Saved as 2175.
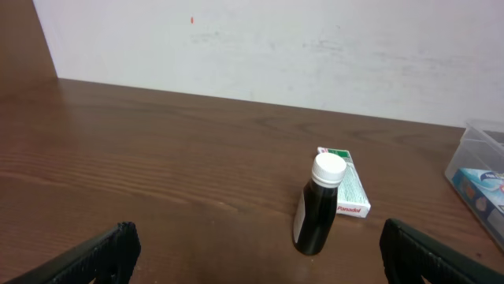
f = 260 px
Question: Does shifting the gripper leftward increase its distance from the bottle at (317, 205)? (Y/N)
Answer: Y.

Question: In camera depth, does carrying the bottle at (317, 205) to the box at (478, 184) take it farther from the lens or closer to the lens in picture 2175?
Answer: farther

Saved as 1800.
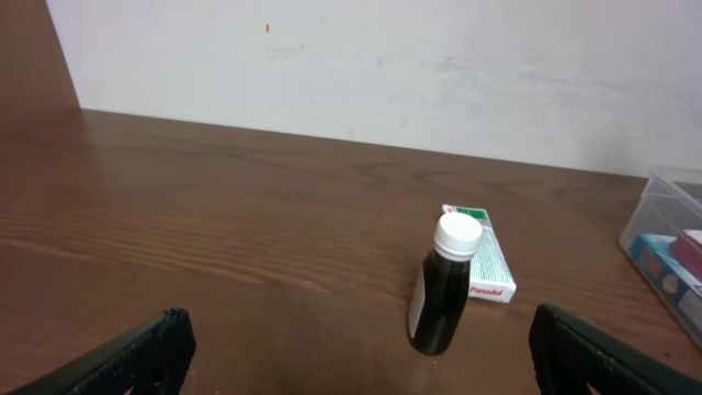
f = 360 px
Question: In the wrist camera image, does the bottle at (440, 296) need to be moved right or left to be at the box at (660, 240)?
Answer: right

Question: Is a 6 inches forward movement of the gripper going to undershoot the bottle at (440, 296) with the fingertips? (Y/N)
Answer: N.

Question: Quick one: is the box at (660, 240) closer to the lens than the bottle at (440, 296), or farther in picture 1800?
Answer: farther

